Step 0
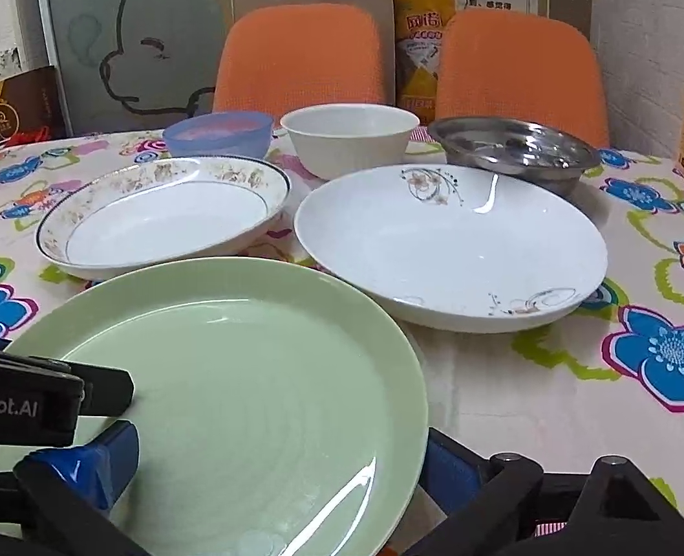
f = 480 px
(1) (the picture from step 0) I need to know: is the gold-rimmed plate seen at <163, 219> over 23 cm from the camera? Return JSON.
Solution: {"value": true}
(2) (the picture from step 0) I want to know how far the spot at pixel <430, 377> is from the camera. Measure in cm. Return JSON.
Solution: {"value_cm": 20.6}
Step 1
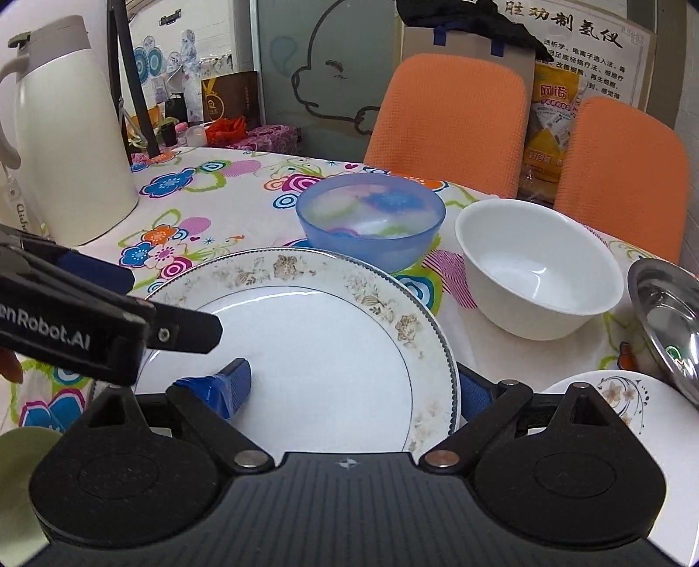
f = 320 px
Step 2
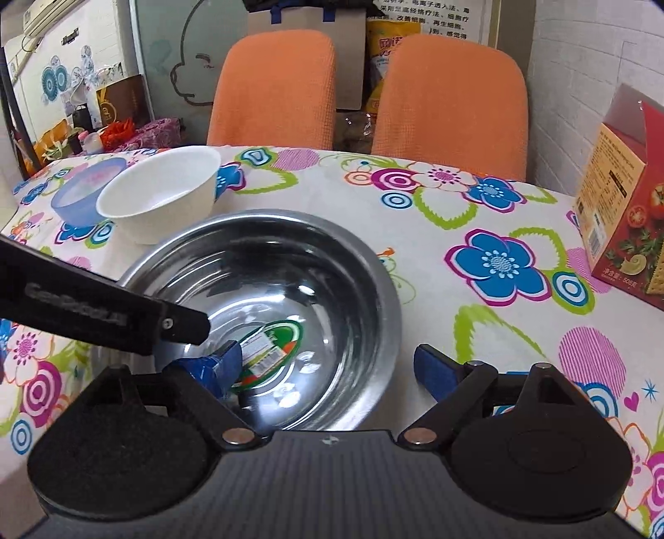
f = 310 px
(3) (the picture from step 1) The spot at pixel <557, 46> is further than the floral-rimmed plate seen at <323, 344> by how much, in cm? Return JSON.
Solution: {"value_cm": 53.6}
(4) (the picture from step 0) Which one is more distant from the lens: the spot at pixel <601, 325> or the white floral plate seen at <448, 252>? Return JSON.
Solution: {"value": "white floral plate seen at <448, 252>"}
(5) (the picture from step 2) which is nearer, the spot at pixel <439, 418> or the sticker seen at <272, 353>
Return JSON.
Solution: {"value": "spot at pixel <439, 418>"}
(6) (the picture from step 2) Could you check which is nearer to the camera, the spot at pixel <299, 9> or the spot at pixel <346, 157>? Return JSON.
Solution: {"value": "spot at pixel <346, 157>"}
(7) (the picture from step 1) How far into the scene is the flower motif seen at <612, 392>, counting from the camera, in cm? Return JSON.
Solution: {"value_cm": 12.2}
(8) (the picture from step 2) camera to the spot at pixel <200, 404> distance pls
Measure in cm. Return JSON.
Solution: {"value_cm": 6.6}
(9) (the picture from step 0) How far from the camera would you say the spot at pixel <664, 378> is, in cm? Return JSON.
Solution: {"value_cm": 20.0}
